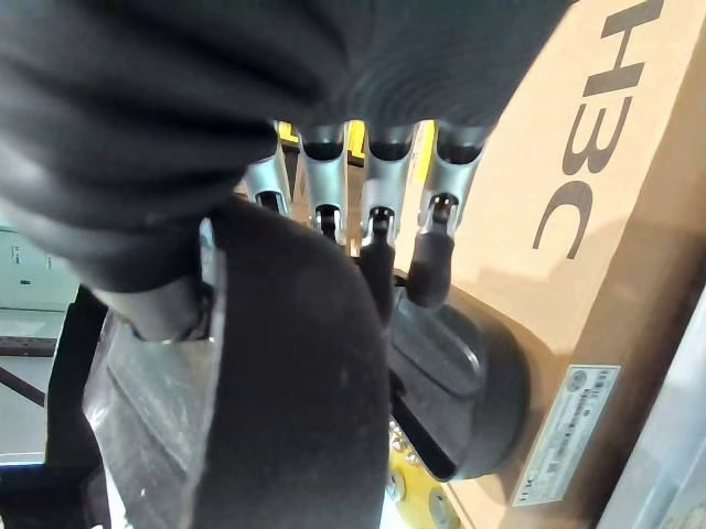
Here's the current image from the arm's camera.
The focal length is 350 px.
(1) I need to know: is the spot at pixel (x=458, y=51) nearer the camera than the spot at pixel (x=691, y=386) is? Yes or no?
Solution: Yes.
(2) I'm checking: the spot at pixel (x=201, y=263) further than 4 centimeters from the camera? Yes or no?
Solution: Yes.
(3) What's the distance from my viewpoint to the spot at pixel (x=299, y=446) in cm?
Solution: 6.0 centimeters.
